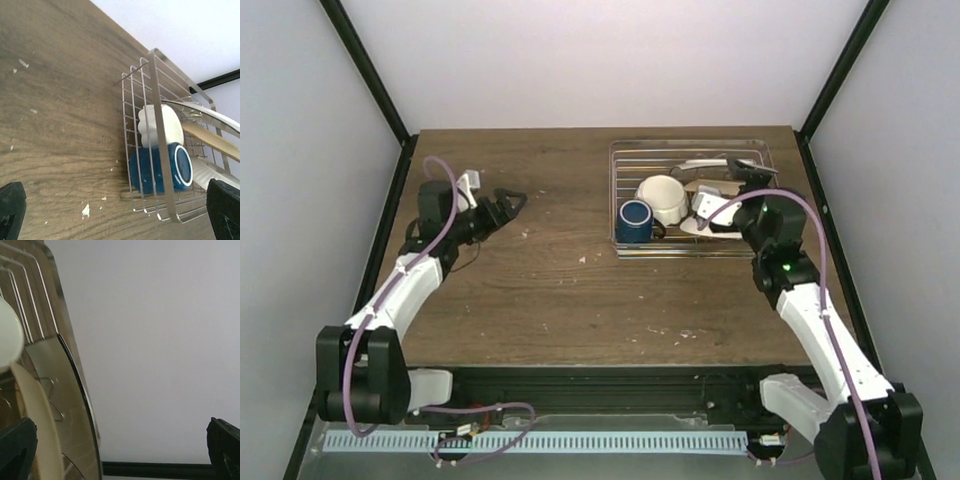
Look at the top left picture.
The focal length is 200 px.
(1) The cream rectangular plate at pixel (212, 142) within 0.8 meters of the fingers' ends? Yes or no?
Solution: yes
